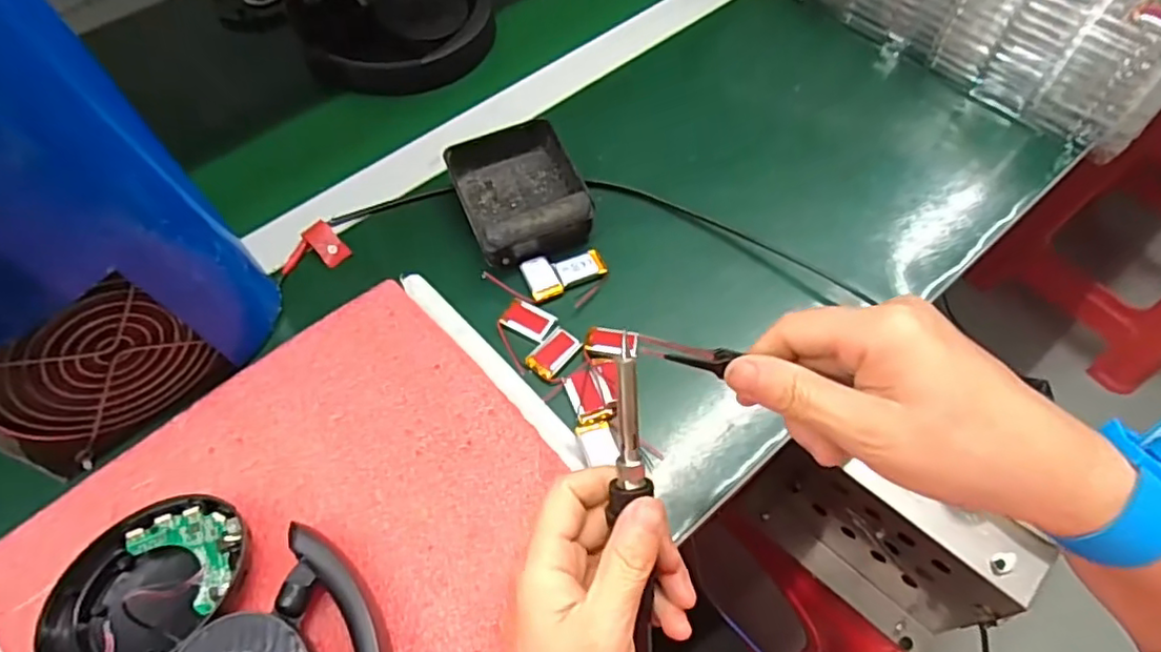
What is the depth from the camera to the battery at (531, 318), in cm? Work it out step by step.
Edge pixels: (505, 309), (550, 332)
Real size parallel to the image plane ~ 3.1 cm
Size in pixels = sqrt((550 - 505)**2 + (332 - 309)**2) = 51 px
Focal length ~ 650 px
Distance = focal length * real size / size in pixels = 650 * 3.1 / 51 = 39.5 cm
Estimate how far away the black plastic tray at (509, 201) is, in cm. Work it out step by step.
Edge pixels: (508, 127), (552, 256)
Real size parallel to the image plane ~ 9.2 cm
Size in pixels = sqrt((552 - 508)**2 + (256 - 127)**2) = 136 px
Distance = focal length * real size / size in pixels = 650 * 9.2 / 136 = 44.0 cm
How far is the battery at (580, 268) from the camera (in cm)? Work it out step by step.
Edge pixels: (558, 278), (603, 260)
Real size parallel to the image plane ~ 3.1 cm
Size in pixels = sqrt((603 - 558)**2 + (278 - 260)**2) = 48 px
Distance = focal length * real size / size in pixels = 650 * 3.1 / 48 = 42.0 cm
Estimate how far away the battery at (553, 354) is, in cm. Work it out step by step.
Edge pixels: (571, 334), (534, 373)
Real size parallel to the image plane ~ 3.2 cm
Size in pixels = sqrt((571 - 534)**2 + (373 - 334)**2) = 54 px
Distance = focal length * real size / size in pixels = 650 * 3.2 / 54 = 38.5 cm
